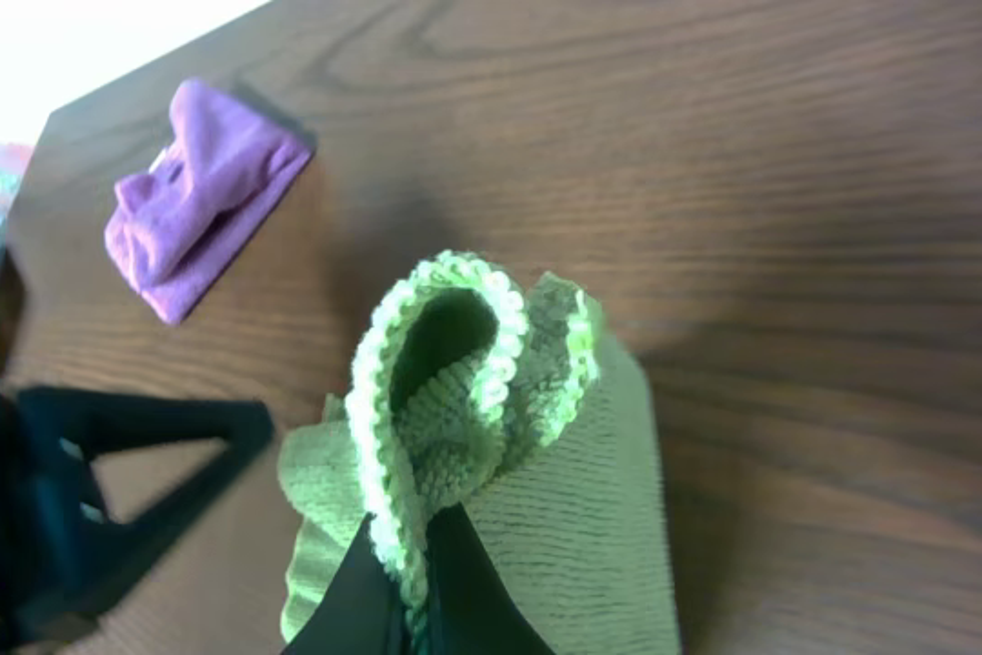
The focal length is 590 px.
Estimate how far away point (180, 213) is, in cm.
35.3
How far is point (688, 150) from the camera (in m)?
0.235
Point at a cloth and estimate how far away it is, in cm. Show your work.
Pixel: (197, 202)
Edges: (129, 281), (253, 111)
Size in the image = √((253 − 129)² + (281 − 111)²) = 210 px
Actual size ≈ 13.8 cm
Distance = focal length × actual size / size in the image = 590 × 13.8 / 210 = 38.8 cm
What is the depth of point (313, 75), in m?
0.410
